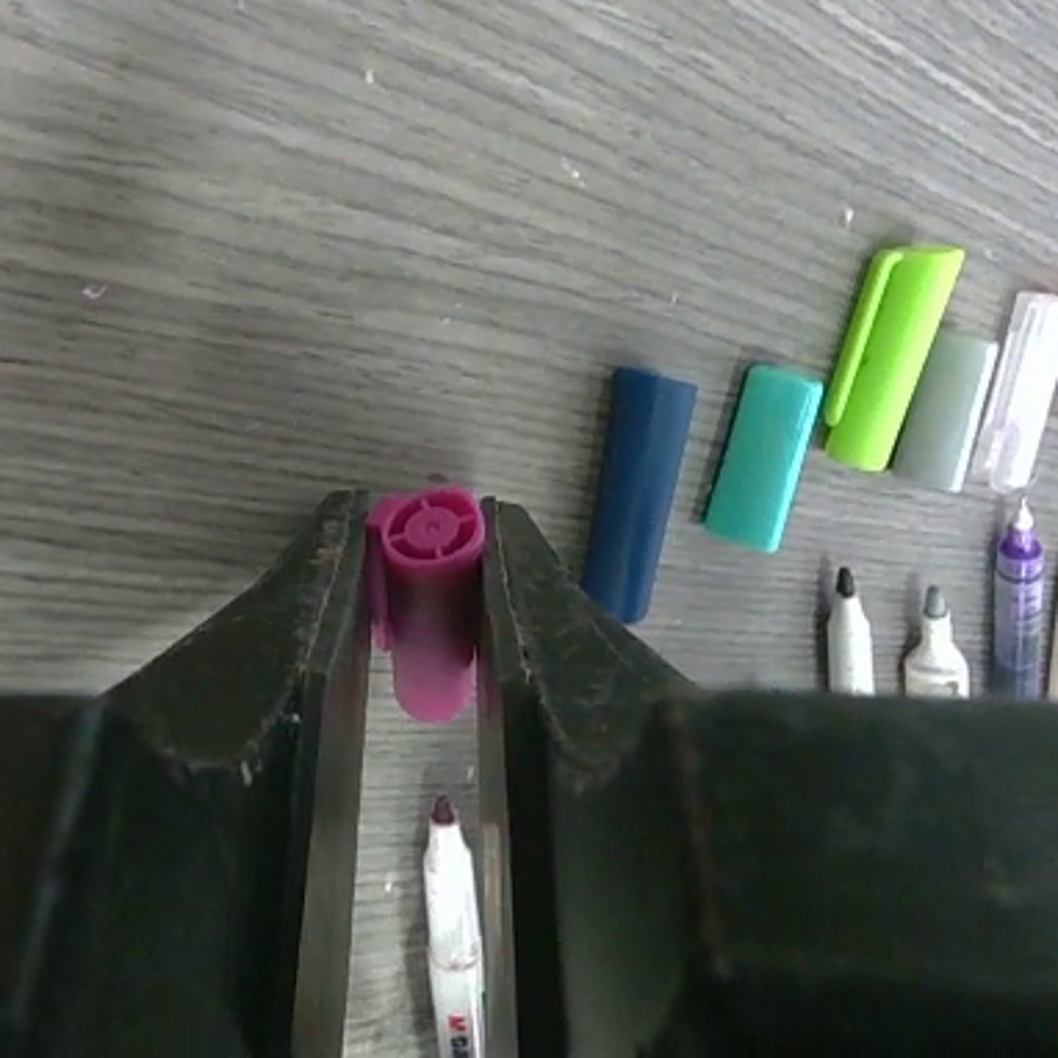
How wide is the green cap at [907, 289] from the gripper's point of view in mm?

14

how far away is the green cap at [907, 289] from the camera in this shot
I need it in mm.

189

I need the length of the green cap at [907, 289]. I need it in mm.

40

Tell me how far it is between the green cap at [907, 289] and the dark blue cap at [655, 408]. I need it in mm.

60

